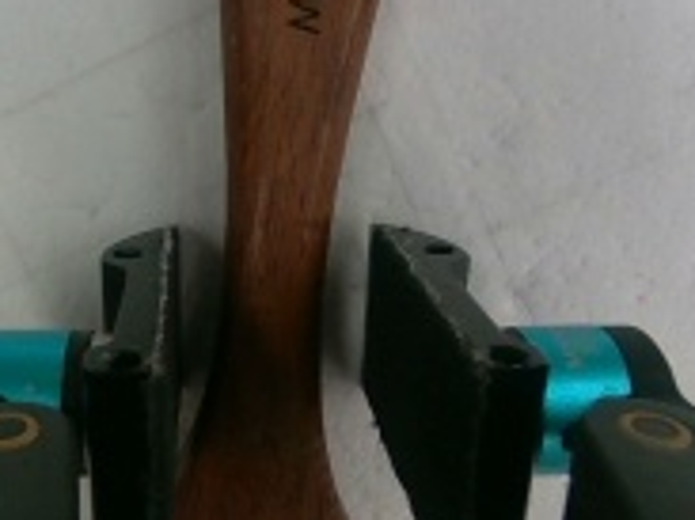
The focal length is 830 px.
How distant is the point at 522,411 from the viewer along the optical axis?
0.233 ft

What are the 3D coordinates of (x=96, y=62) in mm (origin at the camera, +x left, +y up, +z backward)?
(31, 24, -97)

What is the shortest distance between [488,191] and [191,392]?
0.04m

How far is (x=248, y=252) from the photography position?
0.09 m

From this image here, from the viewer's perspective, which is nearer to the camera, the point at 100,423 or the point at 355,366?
the point at 100,423

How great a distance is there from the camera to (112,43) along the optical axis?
9.7 cm

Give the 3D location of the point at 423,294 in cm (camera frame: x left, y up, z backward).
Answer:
(-0.7, -0.3, -8.0)

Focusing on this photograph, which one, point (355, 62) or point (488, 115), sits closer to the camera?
point (355, 62)

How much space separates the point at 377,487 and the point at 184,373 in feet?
0.10

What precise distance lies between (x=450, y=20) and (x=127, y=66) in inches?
1.55

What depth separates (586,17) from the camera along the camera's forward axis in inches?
4.23

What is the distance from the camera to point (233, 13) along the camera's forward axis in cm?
8.2

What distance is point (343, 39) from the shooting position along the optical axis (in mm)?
84

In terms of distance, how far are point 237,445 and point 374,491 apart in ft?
0.09

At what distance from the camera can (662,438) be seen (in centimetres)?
7.1

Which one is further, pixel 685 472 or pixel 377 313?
pixel 377 313

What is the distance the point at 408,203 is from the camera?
107mm
